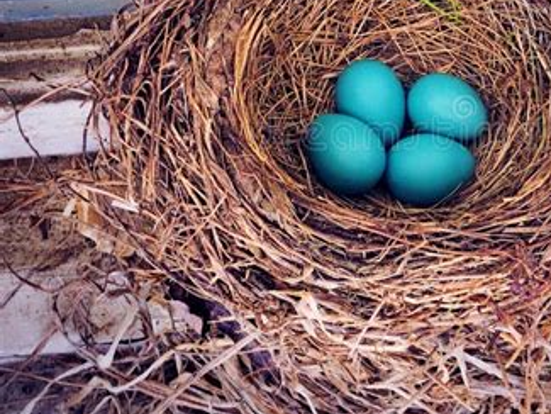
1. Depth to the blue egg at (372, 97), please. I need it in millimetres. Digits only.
395
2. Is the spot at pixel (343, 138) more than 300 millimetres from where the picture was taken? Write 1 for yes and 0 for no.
1
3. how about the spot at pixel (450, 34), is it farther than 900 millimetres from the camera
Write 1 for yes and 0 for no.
0
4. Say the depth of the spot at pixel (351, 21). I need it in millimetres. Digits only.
406
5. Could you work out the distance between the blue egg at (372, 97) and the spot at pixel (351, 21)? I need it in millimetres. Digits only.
29
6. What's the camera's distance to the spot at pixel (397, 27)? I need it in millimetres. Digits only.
410
